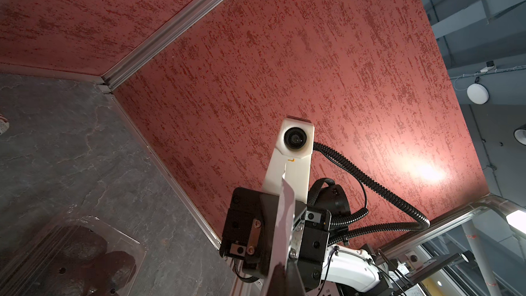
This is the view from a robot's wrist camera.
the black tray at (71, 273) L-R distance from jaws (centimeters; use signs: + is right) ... -30
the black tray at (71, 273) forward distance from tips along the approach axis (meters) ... 0.12
